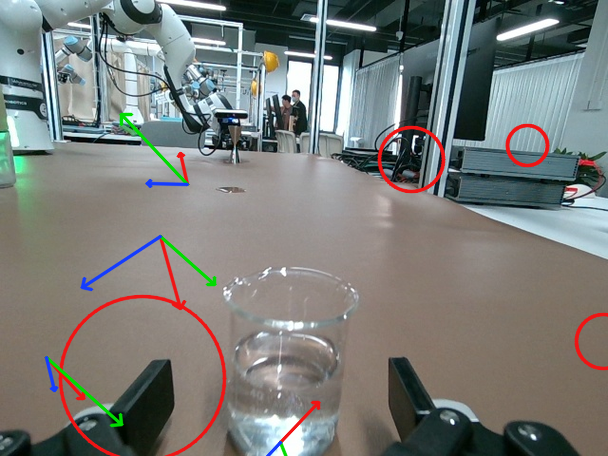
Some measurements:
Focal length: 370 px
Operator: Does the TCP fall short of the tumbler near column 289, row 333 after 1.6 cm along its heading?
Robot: yes
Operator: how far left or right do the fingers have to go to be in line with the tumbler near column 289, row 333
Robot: Close to 0.2 cm right.
